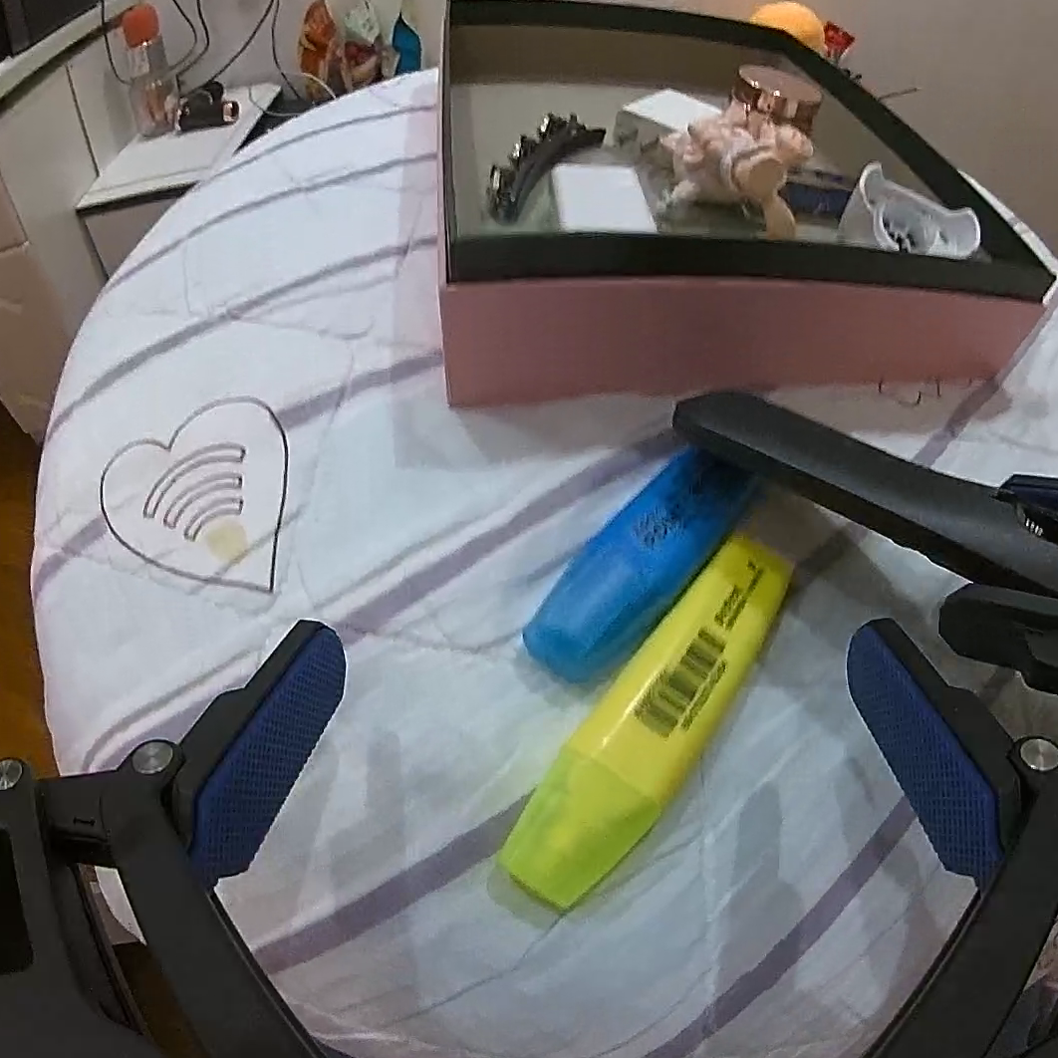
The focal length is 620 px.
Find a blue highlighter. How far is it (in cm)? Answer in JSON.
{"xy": [638, 566], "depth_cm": 14.7}
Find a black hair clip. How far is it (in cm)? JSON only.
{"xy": [538, 157], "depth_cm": 25.8}
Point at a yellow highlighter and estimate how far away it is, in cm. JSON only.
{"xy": [658, 710], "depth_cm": 12.5}
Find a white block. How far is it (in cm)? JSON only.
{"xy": [603, 197], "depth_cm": 22.4}
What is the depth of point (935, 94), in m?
1.143
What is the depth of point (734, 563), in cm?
15.5
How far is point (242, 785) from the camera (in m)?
0.068
